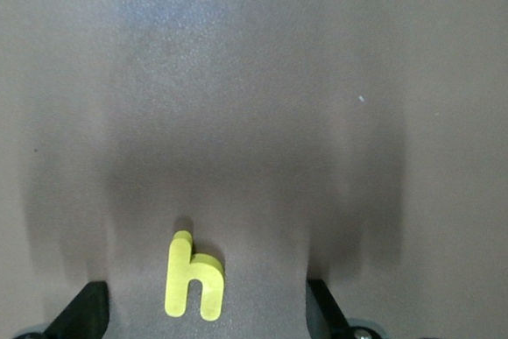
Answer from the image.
sideways and vertical correction to aim the gripper at the yellow letter at pixel 186,268? Roughly is fine.
=> Move 0.01 m to the left and 0.02 m up.
Please tell me the depth of the yellow letter at pixel 186,268 as seen from the camera. Roughly is fine.
=> About 0.13 m.
